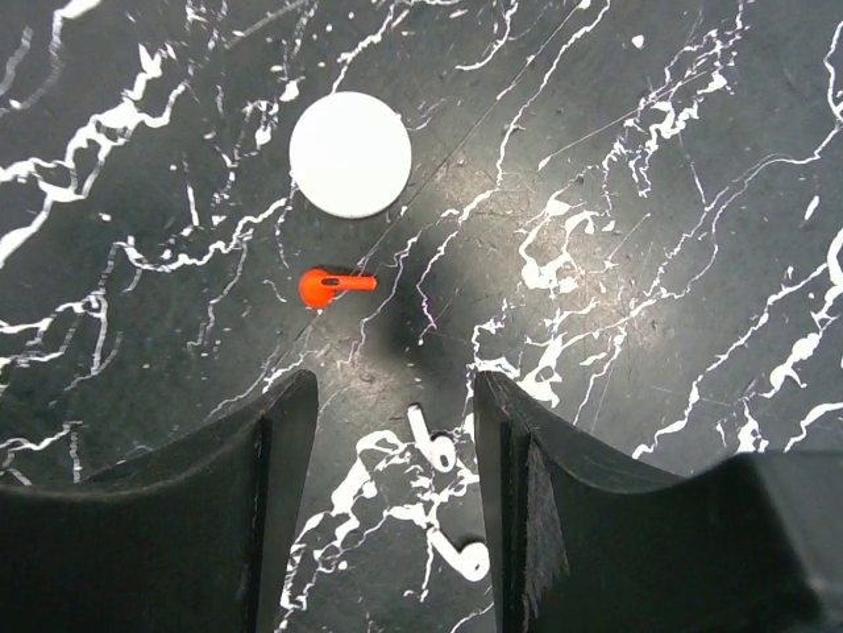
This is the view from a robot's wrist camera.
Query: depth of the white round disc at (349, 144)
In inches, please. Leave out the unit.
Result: 8.2
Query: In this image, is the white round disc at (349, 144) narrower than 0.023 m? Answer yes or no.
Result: no
